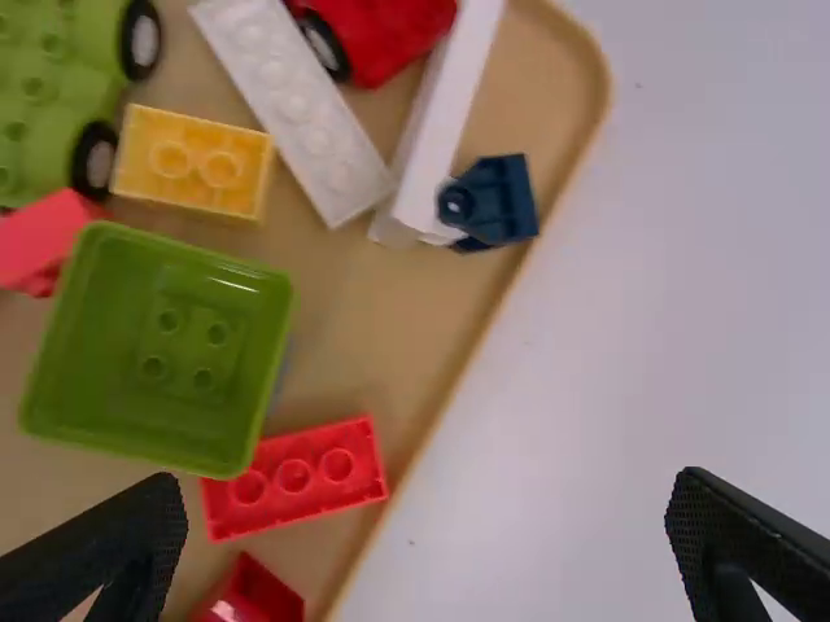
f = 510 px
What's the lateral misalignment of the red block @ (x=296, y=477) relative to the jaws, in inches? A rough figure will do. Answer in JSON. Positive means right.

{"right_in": -2}

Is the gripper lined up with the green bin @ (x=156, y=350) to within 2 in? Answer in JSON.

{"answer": false}

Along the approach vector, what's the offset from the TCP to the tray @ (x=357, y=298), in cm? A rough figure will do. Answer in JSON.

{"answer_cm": 12}

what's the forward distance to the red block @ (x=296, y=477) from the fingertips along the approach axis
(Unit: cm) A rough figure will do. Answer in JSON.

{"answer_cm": 7}

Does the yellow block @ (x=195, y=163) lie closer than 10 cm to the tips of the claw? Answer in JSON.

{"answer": false}

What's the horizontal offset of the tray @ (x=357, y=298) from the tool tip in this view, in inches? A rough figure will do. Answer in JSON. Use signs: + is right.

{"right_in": -1}

